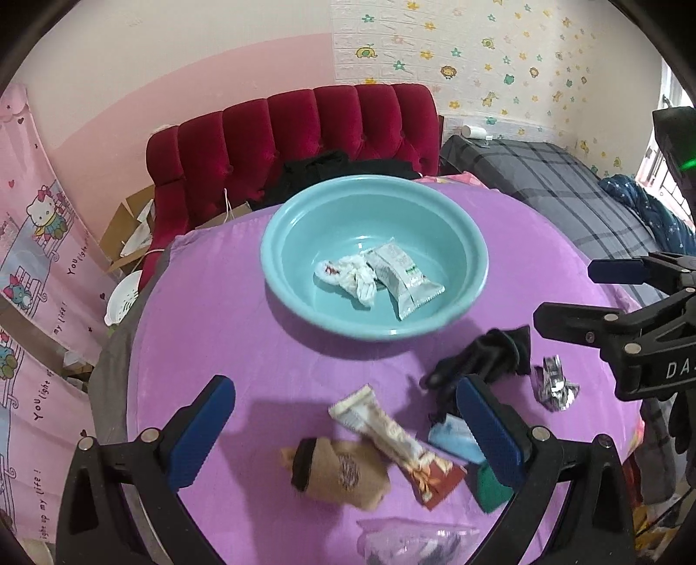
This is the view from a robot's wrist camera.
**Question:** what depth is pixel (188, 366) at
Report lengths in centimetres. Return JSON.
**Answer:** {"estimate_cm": 30.5}

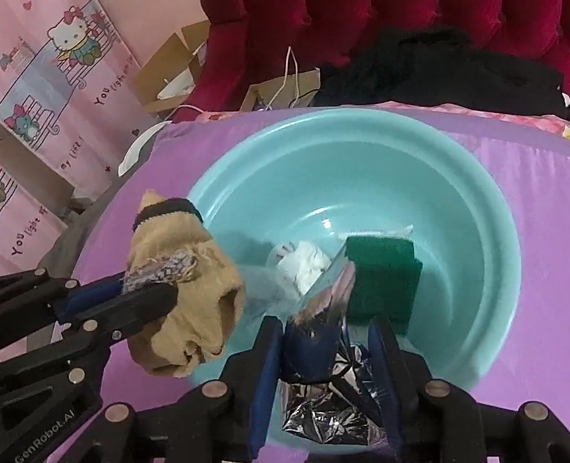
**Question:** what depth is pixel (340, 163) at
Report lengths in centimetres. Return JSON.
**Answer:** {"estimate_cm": 30.7}

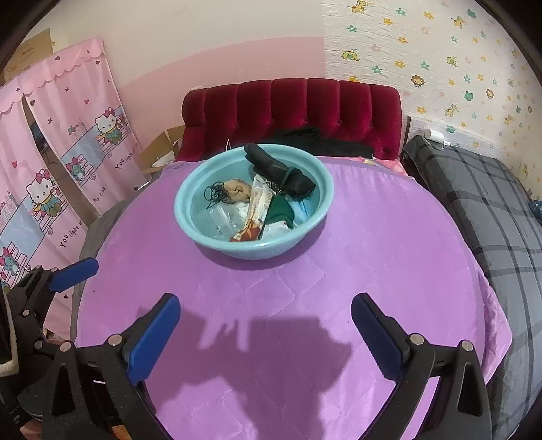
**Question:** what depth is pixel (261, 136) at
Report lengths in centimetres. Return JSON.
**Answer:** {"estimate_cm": 102.6}

